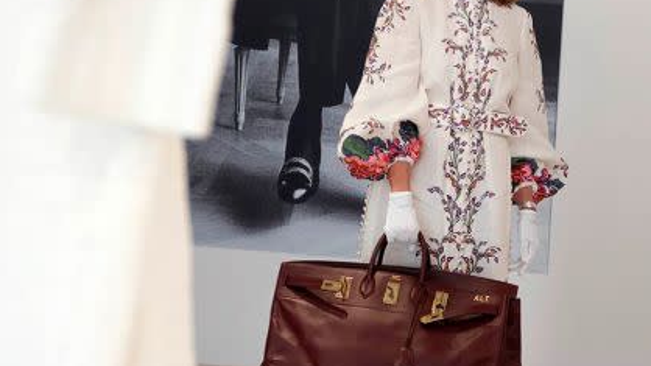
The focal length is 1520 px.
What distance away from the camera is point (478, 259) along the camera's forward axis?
11.8 feet

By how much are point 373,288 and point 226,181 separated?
7.41 ft

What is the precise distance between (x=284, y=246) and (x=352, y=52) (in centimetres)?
74

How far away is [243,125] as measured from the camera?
5.46 meters

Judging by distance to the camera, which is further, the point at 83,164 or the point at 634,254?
the point at 634,254

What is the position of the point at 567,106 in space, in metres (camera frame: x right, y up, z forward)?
(0.82, 0.26, 5.13)

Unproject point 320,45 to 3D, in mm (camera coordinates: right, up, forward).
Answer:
(-18, 483, 5378)

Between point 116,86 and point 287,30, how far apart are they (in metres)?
4.20

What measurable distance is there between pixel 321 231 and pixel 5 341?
13.7 ft

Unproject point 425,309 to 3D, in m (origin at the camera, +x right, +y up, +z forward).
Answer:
(0.22, -0.27, 3.28)

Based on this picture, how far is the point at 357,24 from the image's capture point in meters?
5.33

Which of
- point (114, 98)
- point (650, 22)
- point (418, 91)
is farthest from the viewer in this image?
point (650, 22)

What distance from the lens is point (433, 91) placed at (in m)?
3.62

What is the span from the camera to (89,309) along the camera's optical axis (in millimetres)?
1257

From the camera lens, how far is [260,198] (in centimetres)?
548

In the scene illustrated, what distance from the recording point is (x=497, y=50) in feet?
11.9

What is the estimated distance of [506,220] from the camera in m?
3.63

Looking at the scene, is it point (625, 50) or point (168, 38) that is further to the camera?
point (625, 50)

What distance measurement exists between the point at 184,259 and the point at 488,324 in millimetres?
1965

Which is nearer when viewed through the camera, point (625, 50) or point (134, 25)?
point (134, 25)

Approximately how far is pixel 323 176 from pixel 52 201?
4.15 m

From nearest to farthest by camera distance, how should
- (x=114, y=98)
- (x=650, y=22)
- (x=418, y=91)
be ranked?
1. (x=114, y=98)
2. (x=418, y=91)
3. (x=650, y=22)

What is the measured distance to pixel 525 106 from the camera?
3684 millimetres
